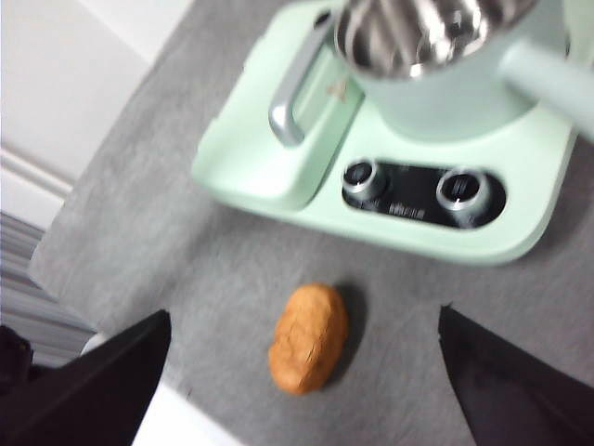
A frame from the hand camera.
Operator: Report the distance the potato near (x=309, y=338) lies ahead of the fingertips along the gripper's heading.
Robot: around 17.7 centimeters
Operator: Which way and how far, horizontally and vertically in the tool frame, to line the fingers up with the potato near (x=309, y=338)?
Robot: right by 0.3 centimeters, then down by 13.8 centimeters
